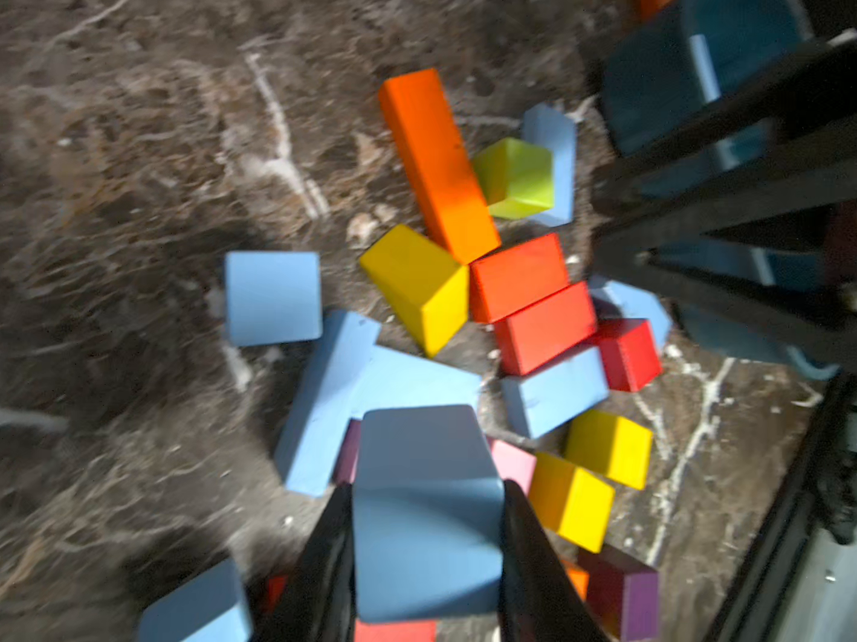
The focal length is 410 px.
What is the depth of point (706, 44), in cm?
32.0
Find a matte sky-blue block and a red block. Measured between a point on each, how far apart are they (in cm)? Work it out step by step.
Matte sky-blue block: at (559, 391), depth ≈ 21.2 cm
Red block: at (555, 323), depth ≈ 21.7 cm
Difference in the image plane ≈ 3.3 cm
Depth difference = 21.7 - 21.2 = 0.5 cm
Distance = sqrt(difference in the image plane^2 + depth difference^2) = sqrt(3.3^2 + 0.5^2) = 3.3 cm
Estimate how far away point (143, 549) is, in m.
0.14
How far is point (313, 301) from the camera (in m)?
0.14
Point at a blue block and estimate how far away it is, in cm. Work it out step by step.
Pixel: (430, 489)
Edges: (353, 517), (502, 510)
Size in the image = sqrt((502 - 353)^2 + (517 - 510)^2) = 149 px
Actual size ≈ 2.8 cm
Distance = focal length * actual size / size in the image = 410 * 2.8 / 149 = 7.7 cm
